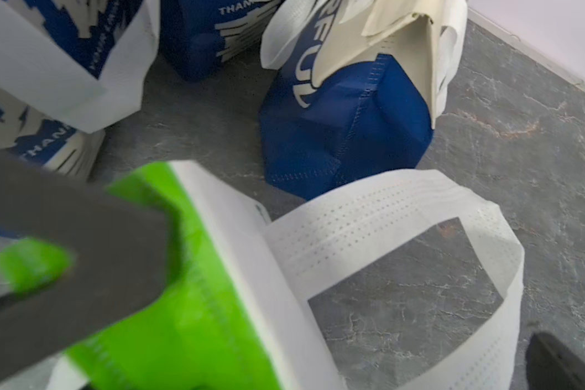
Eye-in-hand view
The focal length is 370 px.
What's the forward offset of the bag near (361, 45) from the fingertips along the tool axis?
11.5 cm.
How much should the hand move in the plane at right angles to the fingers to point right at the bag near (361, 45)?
Shift it 0.7 cm to the right and 4.9 cm up.
